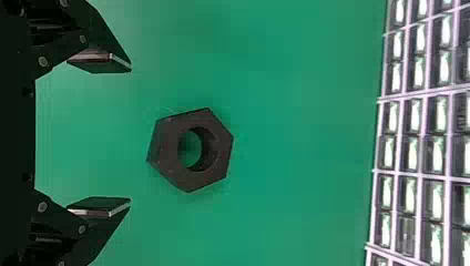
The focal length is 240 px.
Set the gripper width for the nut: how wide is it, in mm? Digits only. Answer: 98
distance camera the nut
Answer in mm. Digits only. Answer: 250
